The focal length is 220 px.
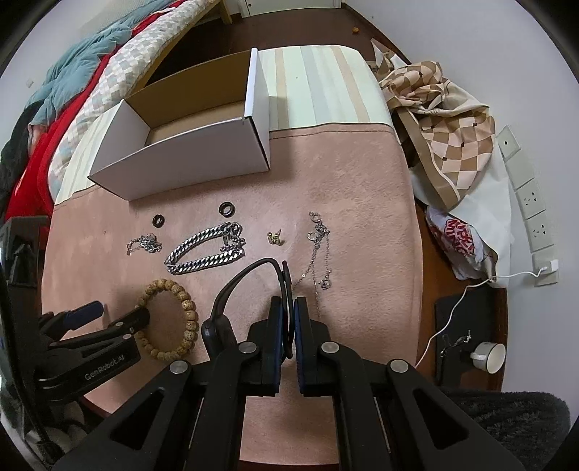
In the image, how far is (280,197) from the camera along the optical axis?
0.190 metres

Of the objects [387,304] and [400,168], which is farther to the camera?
[400,168]

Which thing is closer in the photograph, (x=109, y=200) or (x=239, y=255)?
(x=239, y=255)

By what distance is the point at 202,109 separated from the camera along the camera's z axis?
0.231 m

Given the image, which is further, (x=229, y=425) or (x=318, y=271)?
(x=318, y=271)

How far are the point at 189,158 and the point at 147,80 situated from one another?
75.0 cm

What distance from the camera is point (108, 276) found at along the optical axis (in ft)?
0.651

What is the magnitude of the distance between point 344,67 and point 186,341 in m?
0.362

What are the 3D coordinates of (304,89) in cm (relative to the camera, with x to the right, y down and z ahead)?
(2.1, -18.9, 22.1)

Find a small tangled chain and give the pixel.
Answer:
[145, 244]

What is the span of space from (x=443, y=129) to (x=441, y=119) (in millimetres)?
35

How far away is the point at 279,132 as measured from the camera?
0.208 meters

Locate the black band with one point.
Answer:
(228, 288)

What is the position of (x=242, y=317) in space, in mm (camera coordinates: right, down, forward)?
(-35, 57, 170)

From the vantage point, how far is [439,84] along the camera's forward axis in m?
0.396

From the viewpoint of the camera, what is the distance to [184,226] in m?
0.197

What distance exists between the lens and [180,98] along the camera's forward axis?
20.5 centimetres

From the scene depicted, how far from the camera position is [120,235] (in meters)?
0.208

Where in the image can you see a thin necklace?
(320, 254)

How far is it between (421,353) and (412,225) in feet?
1.783

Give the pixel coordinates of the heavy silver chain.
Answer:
[206, 250]

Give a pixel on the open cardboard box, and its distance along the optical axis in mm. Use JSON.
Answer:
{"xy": [188, 167], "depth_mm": 177}
